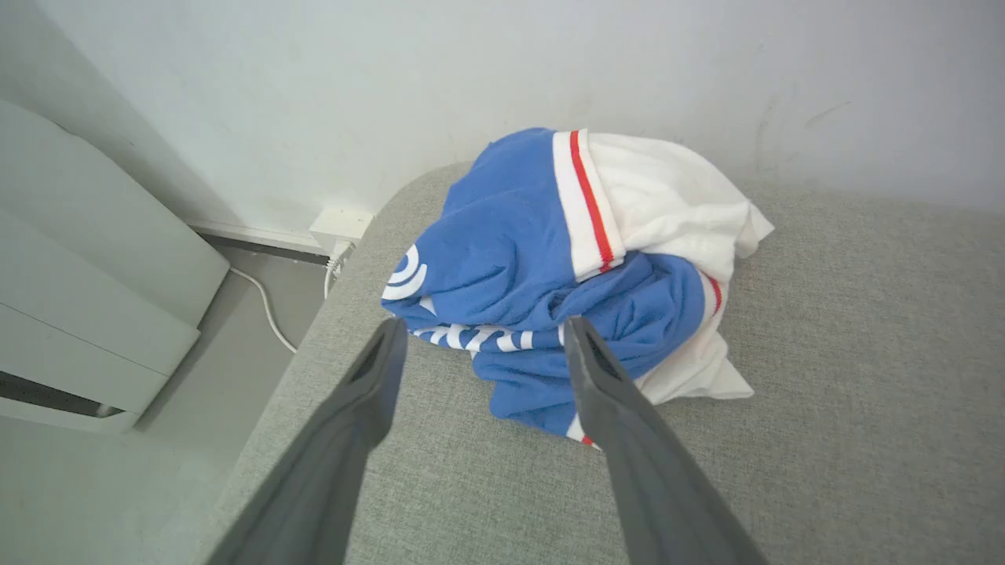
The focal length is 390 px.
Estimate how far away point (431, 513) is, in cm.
16.5
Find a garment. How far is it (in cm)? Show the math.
Pixel: (594, 226)
Endpoints: (399, 264), (724, 301)
Apparent size = √((724 − 399)² + (301 − 264)²) = 327 px
Real size ≈ 15.9 cm
Distance from the camera = focal length × real size / apparent size = 390 × 15.9 / 327 = 19.0 cm
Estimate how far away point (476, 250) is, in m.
0.20
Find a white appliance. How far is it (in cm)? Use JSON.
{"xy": [113, 273], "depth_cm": 55.8}
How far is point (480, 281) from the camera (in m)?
0.19
